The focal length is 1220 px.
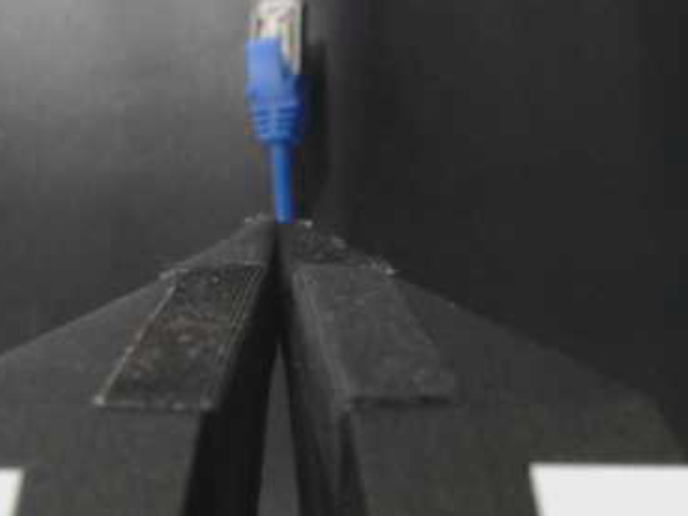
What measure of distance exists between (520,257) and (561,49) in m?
0.052

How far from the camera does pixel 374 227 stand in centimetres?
29.0

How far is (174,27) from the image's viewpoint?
30.0 centimetres

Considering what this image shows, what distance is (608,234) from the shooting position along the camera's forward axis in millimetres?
287

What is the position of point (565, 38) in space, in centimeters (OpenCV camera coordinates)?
(5.3, -5.3, 29.4)

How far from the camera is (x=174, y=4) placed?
0.986 ft

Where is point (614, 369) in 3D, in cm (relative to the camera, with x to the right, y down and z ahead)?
(6.1, 2.5, 28.3)

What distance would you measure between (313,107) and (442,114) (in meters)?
0.031

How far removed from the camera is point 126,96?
298 millimetres

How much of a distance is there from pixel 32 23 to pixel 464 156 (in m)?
0.113

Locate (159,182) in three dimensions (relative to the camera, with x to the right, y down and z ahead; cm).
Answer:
(-4.5, -1.8, 29.4)

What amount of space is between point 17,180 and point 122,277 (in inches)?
1.43

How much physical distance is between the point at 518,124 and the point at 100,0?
0.109 meters

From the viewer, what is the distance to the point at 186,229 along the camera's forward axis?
0.292 meters

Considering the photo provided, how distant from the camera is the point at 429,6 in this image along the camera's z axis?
0.975 feet

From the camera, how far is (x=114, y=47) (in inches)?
11.79

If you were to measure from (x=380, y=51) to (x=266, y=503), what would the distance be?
111 millimetres

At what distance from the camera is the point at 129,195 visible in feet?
0.964
